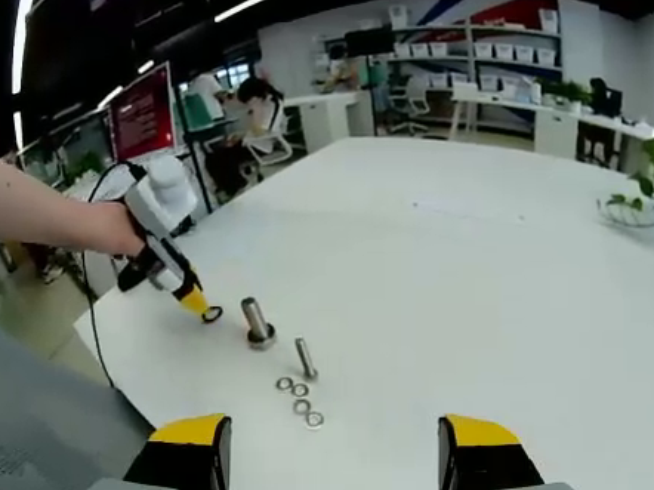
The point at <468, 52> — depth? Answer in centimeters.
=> 412.9 cm
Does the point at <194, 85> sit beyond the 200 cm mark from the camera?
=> Yep
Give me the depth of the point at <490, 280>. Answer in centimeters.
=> 40.2 cm
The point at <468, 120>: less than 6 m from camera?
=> Yep
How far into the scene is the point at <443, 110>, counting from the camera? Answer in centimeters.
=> 467.3 cm
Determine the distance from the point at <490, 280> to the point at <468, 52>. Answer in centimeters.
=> 542.4 cm
